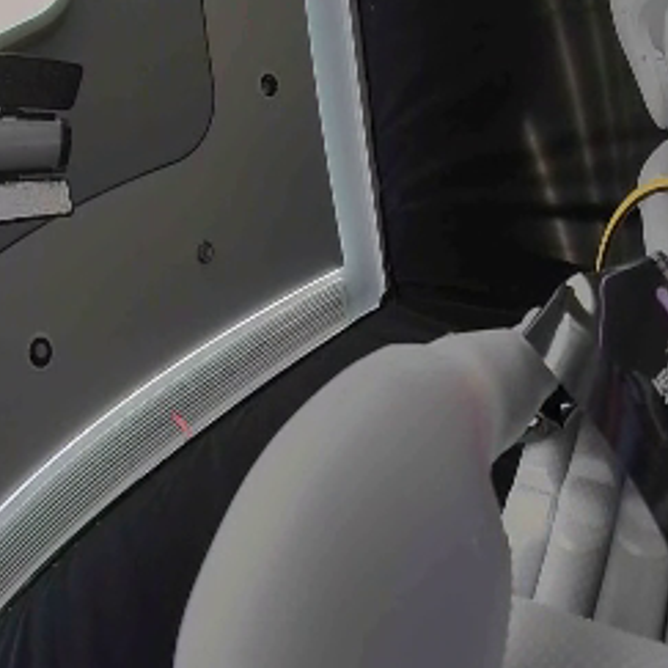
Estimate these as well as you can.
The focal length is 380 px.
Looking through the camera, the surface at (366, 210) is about 171 centimetres away.
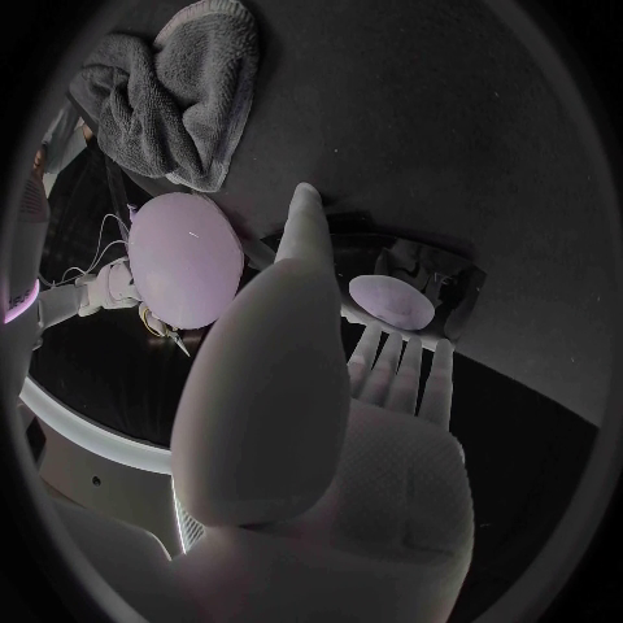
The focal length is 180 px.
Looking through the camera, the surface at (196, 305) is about 21 centimetres away.
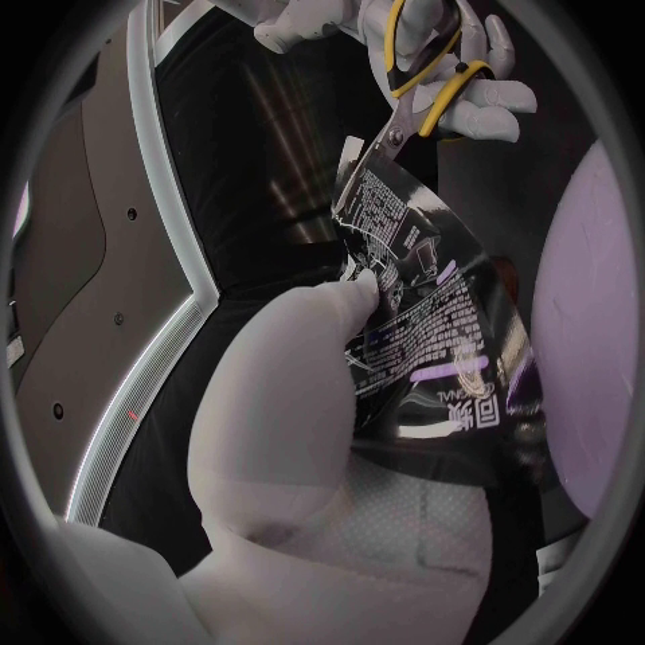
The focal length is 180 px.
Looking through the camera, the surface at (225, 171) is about 97 centimetres away.
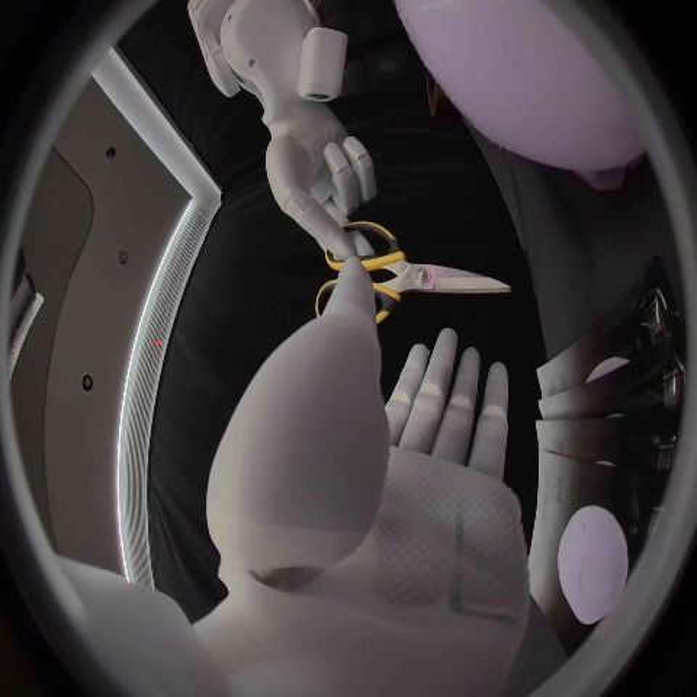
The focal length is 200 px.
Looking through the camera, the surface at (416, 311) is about 55 centimetres away.
